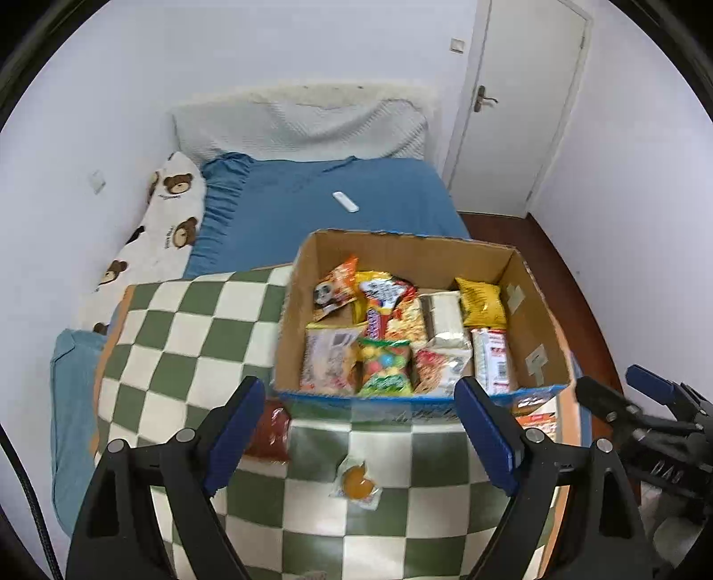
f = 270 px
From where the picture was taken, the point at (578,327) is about 133 cm away.
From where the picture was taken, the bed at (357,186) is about 119 cm away.
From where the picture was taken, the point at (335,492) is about 27 cm away.
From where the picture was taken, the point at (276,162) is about 128 cm away.
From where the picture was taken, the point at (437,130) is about 128 cm away.
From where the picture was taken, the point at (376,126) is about 123 cm away.
